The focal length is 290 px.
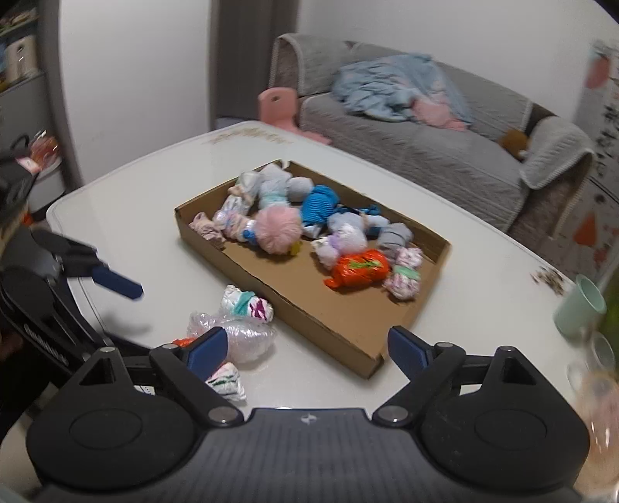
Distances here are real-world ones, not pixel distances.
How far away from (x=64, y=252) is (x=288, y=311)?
226 millimetres

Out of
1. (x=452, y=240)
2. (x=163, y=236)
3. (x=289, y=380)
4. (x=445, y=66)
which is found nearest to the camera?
(x=289, y=380)

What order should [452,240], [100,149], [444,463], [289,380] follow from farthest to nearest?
[100,149], [452,240], [289,380], [444,463]

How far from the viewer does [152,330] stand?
284 mm

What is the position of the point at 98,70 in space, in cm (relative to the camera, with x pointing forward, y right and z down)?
(80.0, -94.3, -88.4)

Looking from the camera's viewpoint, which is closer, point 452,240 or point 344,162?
point 452,240

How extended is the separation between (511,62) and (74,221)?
2.07 meters

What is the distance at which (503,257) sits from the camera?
0.44 meters

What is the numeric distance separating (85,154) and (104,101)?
271mm

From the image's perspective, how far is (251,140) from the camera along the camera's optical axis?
2.194ft

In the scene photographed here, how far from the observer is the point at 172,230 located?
40.4 centimetres

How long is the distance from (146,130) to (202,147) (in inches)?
37.39

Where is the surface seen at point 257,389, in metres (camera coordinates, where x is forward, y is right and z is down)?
(0.256, -0.048, 0.119)

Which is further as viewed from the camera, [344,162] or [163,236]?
[344,162]

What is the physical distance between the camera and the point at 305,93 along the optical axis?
4.427 ft

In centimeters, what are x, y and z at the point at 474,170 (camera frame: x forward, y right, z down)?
(101.4, 70.6, -40.2)

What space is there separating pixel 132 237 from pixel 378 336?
379 millimetres

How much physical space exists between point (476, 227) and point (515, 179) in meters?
0.76

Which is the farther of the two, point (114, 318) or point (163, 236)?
point (163, 236)

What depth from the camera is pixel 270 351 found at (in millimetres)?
287

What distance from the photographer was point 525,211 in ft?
3.19

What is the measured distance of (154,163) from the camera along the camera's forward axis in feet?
1.84

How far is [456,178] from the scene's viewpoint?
1.08m
